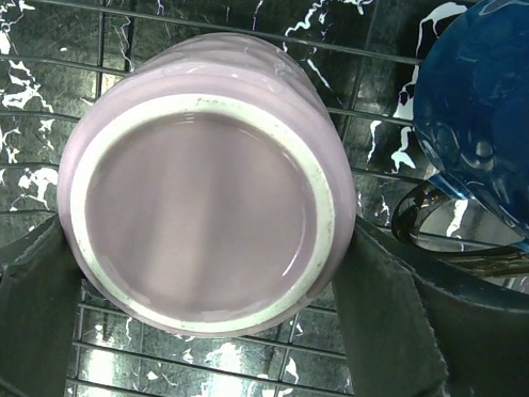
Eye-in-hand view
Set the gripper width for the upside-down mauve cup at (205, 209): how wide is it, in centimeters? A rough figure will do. About 8 cm.
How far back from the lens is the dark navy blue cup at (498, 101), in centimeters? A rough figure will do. About 12 cm.
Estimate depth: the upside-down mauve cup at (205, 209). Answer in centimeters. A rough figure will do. About 11 cm.
